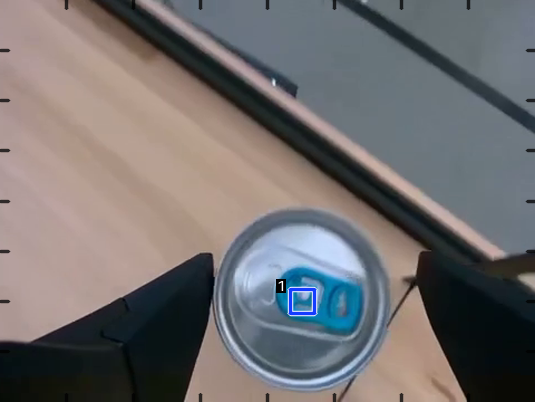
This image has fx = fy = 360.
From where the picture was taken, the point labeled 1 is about 10 centimeters away.
